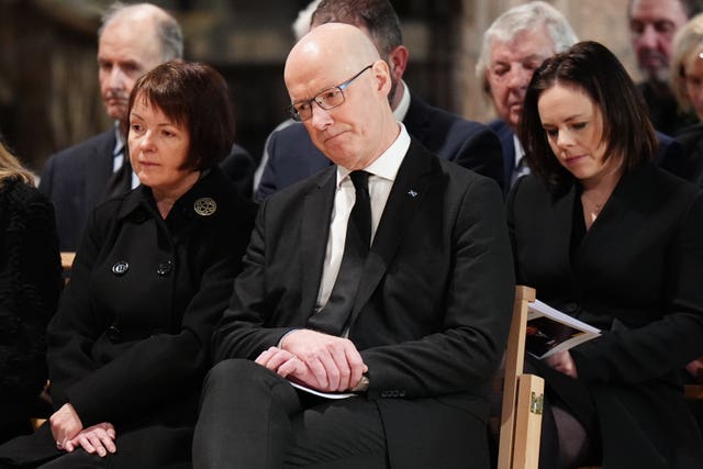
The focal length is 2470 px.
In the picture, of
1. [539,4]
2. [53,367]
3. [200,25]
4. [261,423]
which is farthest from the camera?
[200,25]

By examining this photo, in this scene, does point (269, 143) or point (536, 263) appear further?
point (269, 143)

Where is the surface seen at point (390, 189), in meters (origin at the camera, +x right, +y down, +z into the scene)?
(0.12, -0.13, 7.35)

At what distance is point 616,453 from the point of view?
24.2 feet

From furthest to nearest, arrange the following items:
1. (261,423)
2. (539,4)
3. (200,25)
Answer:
1. (200,25)
2. (539,4)
3. (261,423)

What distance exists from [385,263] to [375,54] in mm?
746

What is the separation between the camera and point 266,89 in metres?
21.7

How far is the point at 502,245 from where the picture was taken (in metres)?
7.07

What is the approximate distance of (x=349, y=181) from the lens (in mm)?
7512

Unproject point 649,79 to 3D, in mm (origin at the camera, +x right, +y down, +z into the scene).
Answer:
(1380, -717, 11414)

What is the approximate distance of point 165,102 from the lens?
7.82 m

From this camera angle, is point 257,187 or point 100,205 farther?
point 257,187

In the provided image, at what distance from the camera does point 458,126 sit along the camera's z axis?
9.40 m

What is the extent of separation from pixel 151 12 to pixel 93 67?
10.6 m

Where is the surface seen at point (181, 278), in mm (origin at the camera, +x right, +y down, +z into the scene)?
(-535, 138, 7770)

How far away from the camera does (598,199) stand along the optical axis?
8.12 metres

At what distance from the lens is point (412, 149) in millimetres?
7449

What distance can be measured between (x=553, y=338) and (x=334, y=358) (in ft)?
3.78

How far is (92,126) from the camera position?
21109 millimetres

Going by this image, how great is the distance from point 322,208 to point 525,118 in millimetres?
1092

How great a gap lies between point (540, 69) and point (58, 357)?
1867 mm

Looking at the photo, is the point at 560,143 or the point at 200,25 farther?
the point at 200,25

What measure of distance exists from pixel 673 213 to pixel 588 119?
16.7 inches
